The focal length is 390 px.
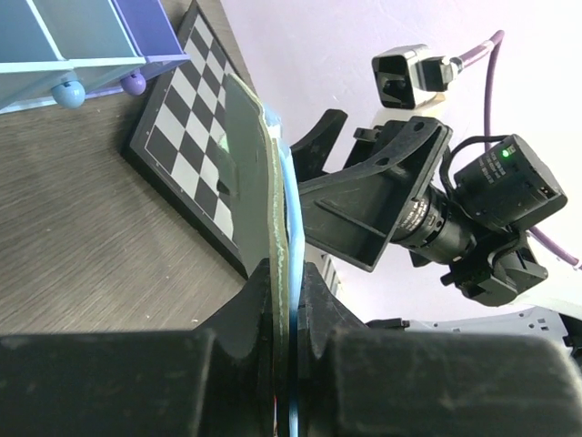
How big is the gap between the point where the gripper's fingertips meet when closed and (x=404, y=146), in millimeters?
126

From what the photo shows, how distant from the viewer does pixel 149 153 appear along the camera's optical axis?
34.2cm

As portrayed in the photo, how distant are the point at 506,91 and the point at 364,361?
779mm

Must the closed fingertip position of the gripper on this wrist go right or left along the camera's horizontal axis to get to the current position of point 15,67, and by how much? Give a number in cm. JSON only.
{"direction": "left", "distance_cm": 12.1}

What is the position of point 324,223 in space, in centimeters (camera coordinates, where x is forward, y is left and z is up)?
(23.2, -2.0, -0.3)

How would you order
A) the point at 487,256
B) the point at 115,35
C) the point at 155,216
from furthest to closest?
1. the point at 155,216
2. the point at 487,256
3. the point at 115,35

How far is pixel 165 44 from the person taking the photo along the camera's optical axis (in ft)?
1.10

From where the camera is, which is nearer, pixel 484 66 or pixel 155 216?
pixel 155 216

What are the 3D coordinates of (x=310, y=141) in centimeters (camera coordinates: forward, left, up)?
(31.1, -1.5, 6.1)

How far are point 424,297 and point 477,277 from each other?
554 millimetres

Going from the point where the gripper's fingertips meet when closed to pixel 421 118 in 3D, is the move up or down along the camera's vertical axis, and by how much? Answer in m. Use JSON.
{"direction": "up", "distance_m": 0.079}

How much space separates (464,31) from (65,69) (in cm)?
65.4

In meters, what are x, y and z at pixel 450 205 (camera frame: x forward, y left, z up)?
(0.308, -0.126, 0.010)

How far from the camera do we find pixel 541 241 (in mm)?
378

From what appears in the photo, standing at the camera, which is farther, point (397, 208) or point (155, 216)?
point (155, 216)

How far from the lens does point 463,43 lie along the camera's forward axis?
0.66 meters

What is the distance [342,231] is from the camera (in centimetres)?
23.8

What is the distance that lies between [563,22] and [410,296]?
0.57m

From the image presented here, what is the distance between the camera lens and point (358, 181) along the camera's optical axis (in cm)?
23.3

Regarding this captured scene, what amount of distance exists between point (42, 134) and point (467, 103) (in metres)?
0.66

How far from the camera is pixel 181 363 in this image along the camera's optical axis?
3.5 centimetres

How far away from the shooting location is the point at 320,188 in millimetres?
226

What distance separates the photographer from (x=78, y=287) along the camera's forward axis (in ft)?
0.86

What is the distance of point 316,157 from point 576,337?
0.40 meters

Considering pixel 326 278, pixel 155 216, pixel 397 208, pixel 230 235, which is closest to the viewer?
pixel 397 208

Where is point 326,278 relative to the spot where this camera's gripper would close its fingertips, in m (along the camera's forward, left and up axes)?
(0.655, -0.074, -0.103)

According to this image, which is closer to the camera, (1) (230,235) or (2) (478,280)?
(2) (478,280)
